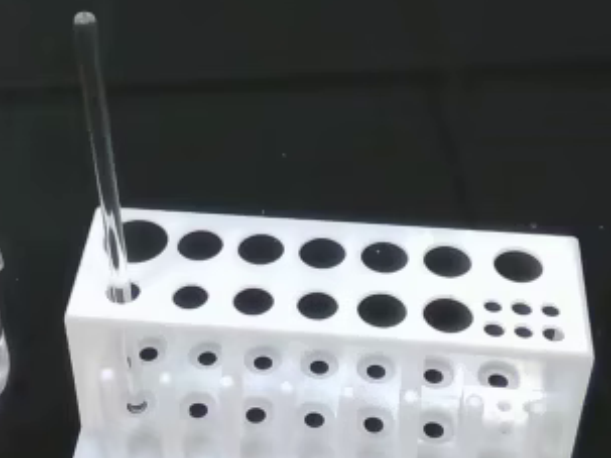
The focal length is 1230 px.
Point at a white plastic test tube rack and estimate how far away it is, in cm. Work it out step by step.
Position in the image: (331, 378)
Endpoints: (69, 341), (585, 389)
Span in pixels = √((585 - 69)² + (389 - 341)²) = 518 px
Physical span ≈ 22.5 cm
Depth = focal length × physical span / span in pixels = 1230 × 22.5 / 518 = 53.4 cm
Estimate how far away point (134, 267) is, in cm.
56.3
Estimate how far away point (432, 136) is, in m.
0.760
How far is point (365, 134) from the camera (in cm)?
76.3
